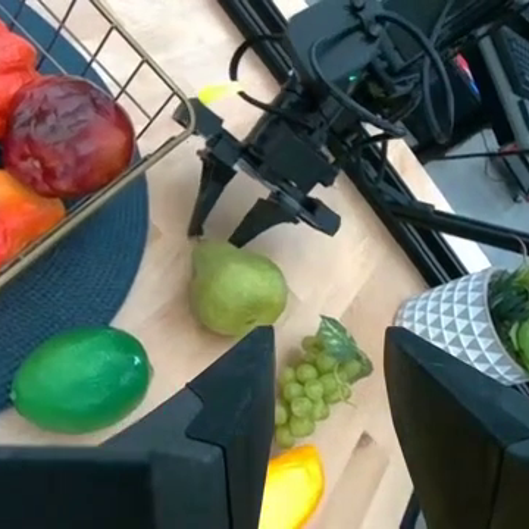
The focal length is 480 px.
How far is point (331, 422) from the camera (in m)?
0.471
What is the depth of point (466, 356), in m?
0.503
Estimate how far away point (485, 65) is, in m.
0.976
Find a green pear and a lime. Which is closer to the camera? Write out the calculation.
Green pear: pixel (240, 285), depth ≈ 37.4 cm
Lime: pixel (85, 372), depth ≈ 28.7 cm
Depths: 28.7 < 37.4
Closer to the camera: lime
